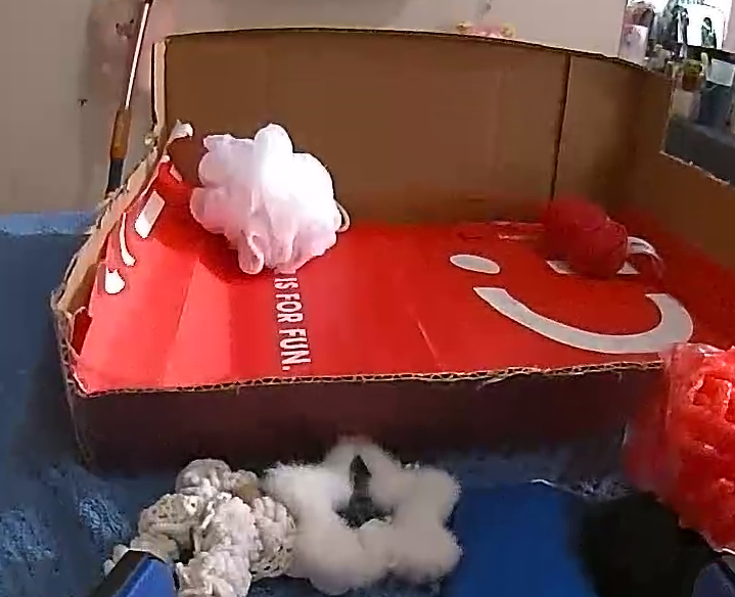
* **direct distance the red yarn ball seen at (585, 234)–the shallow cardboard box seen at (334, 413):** 26 centimetres.
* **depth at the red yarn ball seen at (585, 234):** 39 centimetres.
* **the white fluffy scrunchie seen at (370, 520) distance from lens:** 18 centimetres.
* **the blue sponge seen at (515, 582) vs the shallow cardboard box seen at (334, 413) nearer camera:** The blue sponge.
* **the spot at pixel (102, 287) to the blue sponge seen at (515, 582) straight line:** 18 centimetres.
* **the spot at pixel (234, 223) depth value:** 34 centimetres.
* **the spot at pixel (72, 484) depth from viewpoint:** 19 centimetres.
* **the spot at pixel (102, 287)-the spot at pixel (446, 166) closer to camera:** The spot at pixel (102, 287).
